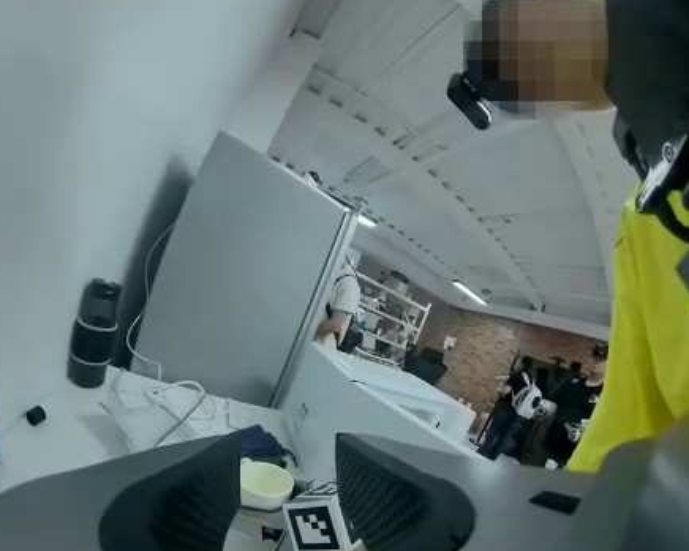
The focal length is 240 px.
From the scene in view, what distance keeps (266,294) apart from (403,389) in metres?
0.476

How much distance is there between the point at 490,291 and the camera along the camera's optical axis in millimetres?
4376

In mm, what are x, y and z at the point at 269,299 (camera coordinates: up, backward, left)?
(-71, -715, 232)

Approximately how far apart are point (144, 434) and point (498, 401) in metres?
4.315

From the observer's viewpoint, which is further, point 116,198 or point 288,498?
point 116,198

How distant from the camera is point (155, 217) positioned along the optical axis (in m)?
0.614

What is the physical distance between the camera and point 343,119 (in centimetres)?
215.3

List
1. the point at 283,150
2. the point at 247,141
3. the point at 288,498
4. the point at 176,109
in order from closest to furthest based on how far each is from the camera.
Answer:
the point at 288,498, the point at 176,109, the point at 247,141, the point at 283,150

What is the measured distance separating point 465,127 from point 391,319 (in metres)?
3.155

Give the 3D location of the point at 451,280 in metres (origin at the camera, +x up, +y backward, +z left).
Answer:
(-0.056, -4.674, -2.086)

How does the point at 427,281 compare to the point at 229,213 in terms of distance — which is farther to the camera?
the point at 427,281

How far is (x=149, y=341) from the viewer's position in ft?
1.614

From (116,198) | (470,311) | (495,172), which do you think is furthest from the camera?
(470,311)

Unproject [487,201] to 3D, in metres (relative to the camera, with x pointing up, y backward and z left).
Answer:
(0.824, -2.510, -1.555)

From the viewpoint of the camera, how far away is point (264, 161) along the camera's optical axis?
26.24 inches

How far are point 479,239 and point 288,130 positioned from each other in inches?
102.54

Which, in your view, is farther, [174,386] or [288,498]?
[174,386]

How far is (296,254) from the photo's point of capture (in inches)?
29.86

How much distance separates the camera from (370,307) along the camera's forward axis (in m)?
4.122

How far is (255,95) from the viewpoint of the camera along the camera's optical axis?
1172 mm

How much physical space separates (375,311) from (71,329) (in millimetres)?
4023

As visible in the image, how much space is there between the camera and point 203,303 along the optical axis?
586mm

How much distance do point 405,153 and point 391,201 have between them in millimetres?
972
